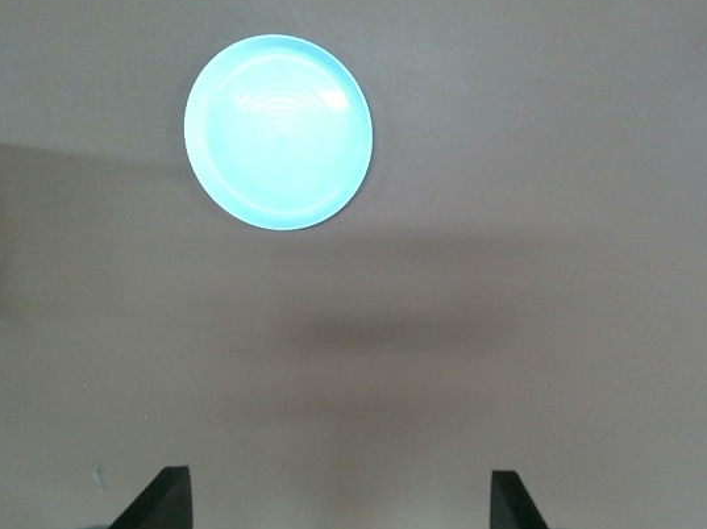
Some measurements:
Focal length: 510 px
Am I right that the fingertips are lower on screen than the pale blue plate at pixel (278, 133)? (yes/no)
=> yes
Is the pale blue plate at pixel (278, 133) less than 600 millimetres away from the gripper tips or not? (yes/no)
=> yes
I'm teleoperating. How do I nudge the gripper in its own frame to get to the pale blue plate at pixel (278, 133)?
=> 90 millimetres to the left, then 186 millimetres up, then 382 millimetres forward
